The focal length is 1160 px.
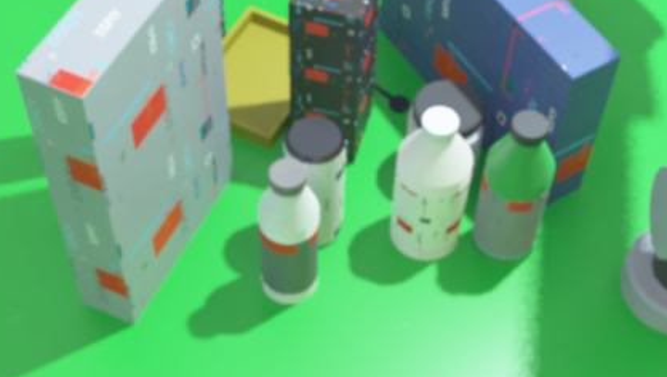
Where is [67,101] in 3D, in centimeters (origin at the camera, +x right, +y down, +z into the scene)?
(-18.1, -6.0, 80.4)

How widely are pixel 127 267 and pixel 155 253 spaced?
0.170 ft

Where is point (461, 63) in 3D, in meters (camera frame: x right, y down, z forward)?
(0.125, -0.123, 1.127)

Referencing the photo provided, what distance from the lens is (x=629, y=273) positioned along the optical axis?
104.0 cm

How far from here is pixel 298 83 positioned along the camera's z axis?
1.077m

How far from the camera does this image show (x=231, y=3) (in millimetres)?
1280

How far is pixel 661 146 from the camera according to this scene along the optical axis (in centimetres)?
117.2

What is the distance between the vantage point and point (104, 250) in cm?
95.1

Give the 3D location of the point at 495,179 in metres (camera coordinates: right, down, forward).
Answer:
(0.139, -0.008, 0.990)

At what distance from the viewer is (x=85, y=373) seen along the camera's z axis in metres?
1.008

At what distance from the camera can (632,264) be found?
1042 mm

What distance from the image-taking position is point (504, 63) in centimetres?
105.4

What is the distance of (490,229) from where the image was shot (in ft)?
3.418
